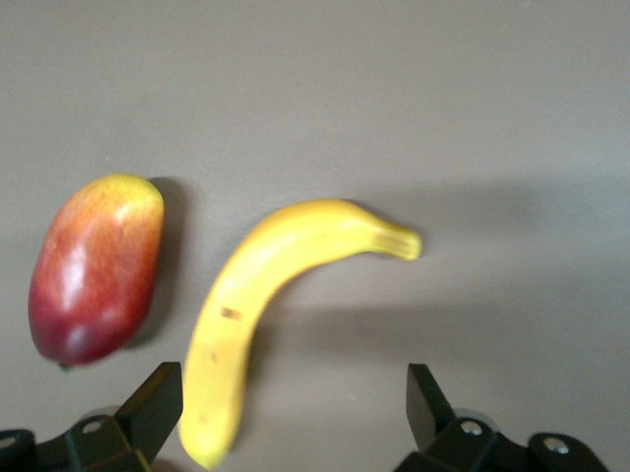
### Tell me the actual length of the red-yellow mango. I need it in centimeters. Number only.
11.1

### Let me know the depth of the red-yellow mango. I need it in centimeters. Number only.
20.5

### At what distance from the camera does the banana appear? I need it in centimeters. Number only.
21.2

